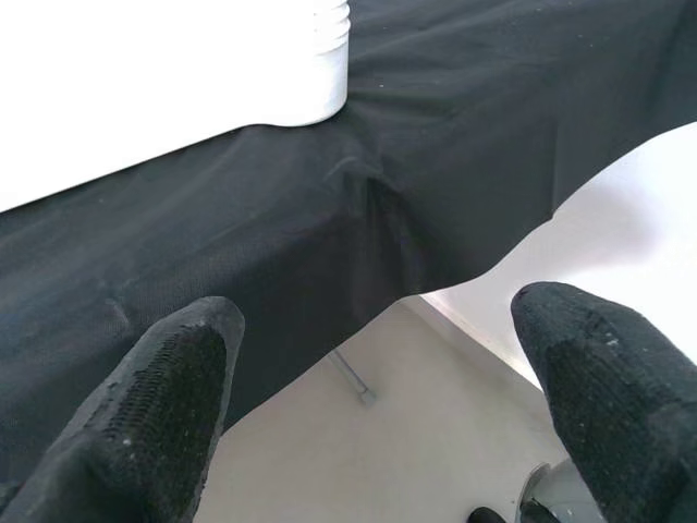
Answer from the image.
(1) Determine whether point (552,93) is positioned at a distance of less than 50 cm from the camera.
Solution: Yes.
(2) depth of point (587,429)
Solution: 7.3 cm.
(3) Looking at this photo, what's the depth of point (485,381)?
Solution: 88.8 cm.
